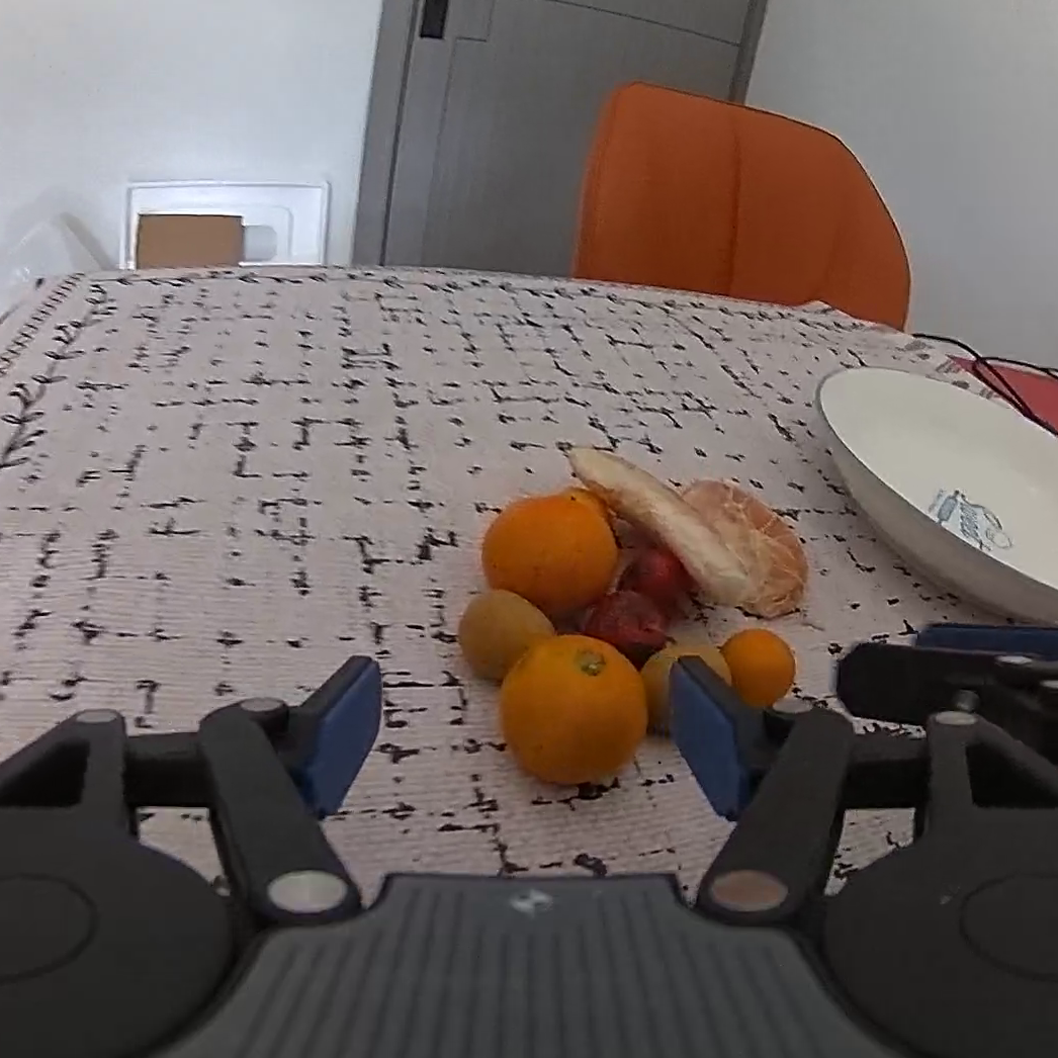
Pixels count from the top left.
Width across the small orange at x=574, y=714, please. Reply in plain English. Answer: About 3.7 cm.
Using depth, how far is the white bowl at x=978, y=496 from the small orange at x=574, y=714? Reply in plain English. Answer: I'd say 29.9 cm.
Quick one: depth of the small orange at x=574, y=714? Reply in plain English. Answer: Close to 17.7 cm.
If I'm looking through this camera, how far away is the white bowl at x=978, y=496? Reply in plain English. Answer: It's roughly 35.7 cm from the lens.
